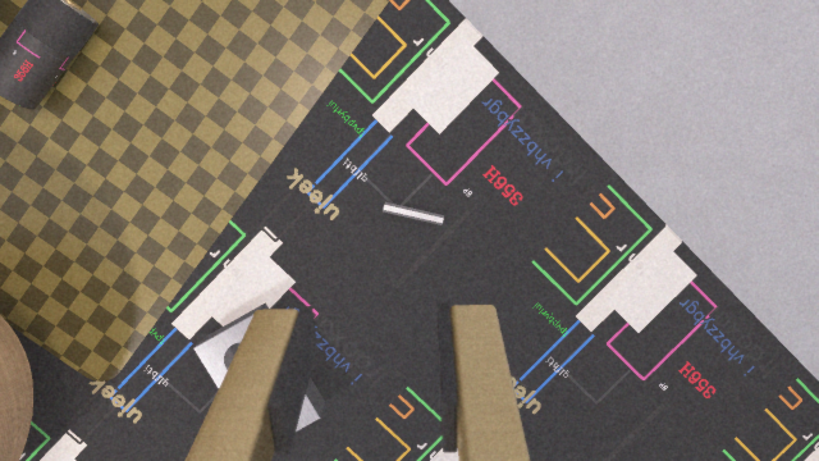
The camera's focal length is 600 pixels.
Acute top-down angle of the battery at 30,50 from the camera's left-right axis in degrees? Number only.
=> 51
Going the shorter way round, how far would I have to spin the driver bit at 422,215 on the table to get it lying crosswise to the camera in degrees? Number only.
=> 13
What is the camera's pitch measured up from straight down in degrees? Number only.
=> 6
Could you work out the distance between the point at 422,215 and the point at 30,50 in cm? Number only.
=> 23.1
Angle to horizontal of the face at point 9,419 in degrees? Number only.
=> 85
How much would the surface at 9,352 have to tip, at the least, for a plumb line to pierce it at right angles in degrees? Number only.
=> 74
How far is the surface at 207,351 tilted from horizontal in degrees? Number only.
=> 1
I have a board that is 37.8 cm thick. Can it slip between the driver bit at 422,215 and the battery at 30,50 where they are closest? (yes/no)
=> no
